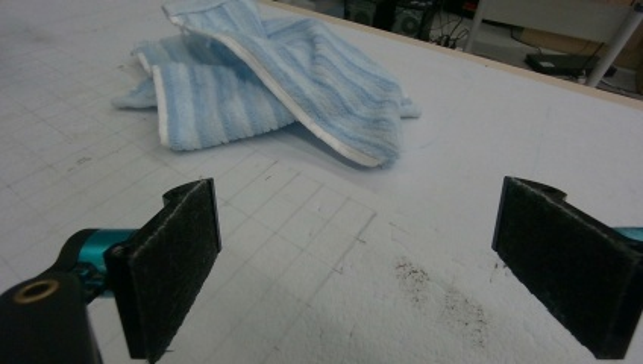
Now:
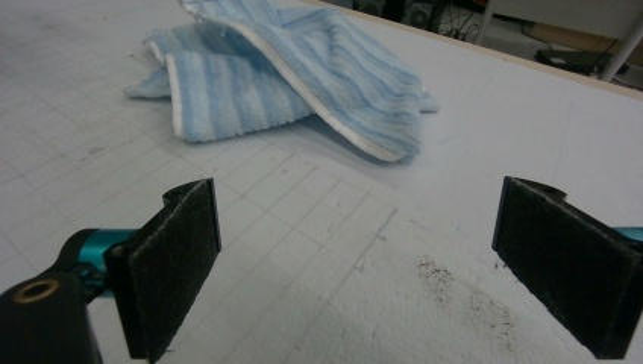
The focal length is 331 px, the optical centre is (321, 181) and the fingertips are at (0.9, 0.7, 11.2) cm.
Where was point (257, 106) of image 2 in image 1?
[241, 115]
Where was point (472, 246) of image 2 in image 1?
[449, 247]
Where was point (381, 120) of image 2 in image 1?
[361, 127]
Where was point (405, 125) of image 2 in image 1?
[384, 131]
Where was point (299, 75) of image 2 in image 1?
[282, 84]
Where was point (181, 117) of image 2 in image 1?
[167, 126]
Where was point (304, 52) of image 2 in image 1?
[286, 61]
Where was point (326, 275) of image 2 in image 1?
[306, 277]
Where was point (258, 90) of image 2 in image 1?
[242, 99]
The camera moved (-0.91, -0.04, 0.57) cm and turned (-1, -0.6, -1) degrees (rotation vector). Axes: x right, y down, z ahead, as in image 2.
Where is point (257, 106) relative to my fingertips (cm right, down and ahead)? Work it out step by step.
Match in image 1: (241, 115)
Lens distortion: small
Corrected for the turn = (241, 115) rotated by (1, 0.6, 1) degrees = (246, 108)
Parallax in x = 246 - 257 = -11 px
Pixels from centre = 246 - 321 = -75 px
Depth = (focal length × move right - pixels from centre × move ahead) / parallax = (331 × (-0.91) - (-75) × 0.57) / (-11) = (-301.21 - (-42.75)) / (-11) = -258.46 / (-11) = 23.5 cm
Right of the camera = (x - centre x) × depth / focal length = (257 - 321) × 23.5 / 331 = -4.5 cm
Down from the camera = (y - centre y) × depth / focal length = (106 - 181) × 23.5 / 331 = -5.3 cm
Offset = (right, down, depth) - fingertips = (-4.5, -5.3, 23.5) - (0.9, 0.7, 11.2) = (-5.4, -6.0, 12.3) cm
Between the fingers? no
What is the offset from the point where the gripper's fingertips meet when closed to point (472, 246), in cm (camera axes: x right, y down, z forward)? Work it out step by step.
Match in image 1: (449, 247)
Lens distortion: small
Corrected for the turn = (449, 247) rotated by (1, 0.6, 1) degrees = (451, 244)
Parallax in x = 451 - 472 = -21 px
Pixels from centre = 451 - 321 = 130 px
Depth = (focal length × move right - pixels from centre × move ahead) / parallax = (331 × (-0.91) - 130 × 0.57) / (-21) = (-301.21 - 74.1) / (-21) = -375.31 / (-21) = 17.9 cm
Right of the camera = (x - centre x) × depth / focal length = (472 - 321) × 17.9 / 331 = 8.2 cm
Down from the camera = (y - centre y) × depth / focal length = (246 - 181) × 17.9 / 331 = 3.5 cm
Offset = (right, down, depth) - fingertips = (8.2, 3.5, 17.9) - (0.9, 0.7, 11.2) = (7.3, 2.8, 6.7) cm
Between the fingers? no
